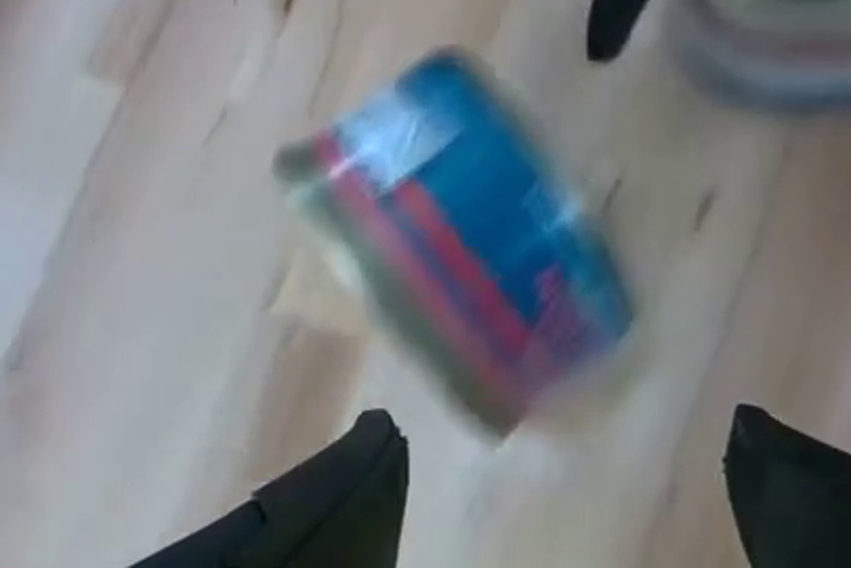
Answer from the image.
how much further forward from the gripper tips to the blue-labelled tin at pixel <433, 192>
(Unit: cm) 3.0
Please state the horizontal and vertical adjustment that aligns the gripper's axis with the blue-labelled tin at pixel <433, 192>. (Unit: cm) left: 2.3, up: 3.6
